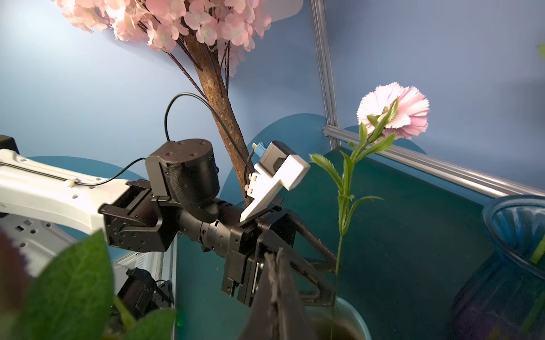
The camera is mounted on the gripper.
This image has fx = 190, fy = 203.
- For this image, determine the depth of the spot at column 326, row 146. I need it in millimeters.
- 892 millimeters.
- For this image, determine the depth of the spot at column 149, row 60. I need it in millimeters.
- 547 millimeters.
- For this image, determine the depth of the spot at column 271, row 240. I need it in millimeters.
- 183 millimeters.
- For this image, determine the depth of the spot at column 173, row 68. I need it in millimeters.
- 575 millimeters.
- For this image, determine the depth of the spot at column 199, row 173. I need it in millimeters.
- 209 millimeters.
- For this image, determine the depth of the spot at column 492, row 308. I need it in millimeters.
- 242 millimeters.
